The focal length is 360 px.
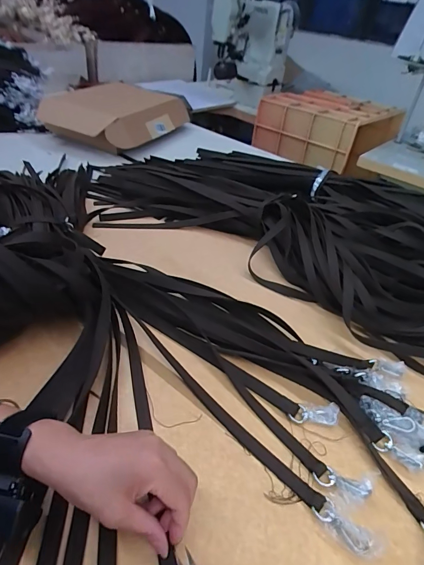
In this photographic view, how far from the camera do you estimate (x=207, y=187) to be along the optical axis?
0.794m

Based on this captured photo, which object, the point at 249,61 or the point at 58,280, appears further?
the point at 249,61

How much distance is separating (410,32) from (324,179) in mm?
907

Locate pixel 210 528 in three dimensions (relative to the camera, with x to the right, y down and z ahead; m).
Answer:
(-0.001, 0.231, 0.342)

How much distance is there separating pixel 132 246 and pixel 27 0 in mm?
1584

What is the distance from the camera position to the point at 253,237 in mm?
758

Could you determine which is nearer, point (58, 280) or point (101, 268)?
point (58, 280)

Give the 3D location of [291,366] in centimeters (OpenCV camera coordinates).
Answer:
(10.6, 11.1, 48.2)

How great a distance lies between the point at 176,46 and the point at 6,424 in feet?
6.691

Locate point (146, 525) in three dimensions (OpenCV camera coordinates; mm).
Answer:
(-54, 200, 300)

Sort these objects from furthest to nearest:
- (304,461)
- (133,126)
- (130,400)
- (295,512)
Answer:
1. (133,126)
2. (130,400)
3. (304,461)
4. (295,512)

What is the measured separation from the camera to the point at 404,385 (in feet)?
1.589

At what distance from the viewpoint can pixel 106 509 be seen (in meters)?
0.285

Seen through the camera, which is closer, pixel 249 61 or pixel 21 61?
pixel 21 61

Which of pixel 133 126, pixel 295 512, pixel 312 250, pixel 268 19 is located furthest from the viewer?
pixel 268 19

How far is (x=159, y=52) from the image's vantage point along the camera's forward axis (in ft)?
6.005

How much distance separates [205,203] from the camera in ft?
2.530

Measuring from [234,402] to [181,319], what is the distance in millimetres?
150

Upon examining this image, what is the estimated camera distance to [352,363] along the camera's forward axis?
0.482 meters

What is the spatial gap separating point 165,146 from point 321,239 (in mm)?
631

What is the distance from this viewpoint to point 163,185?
2.686ft

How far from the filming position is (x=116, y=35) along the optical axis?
1.719m

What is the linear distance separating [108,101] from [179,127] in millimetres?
263
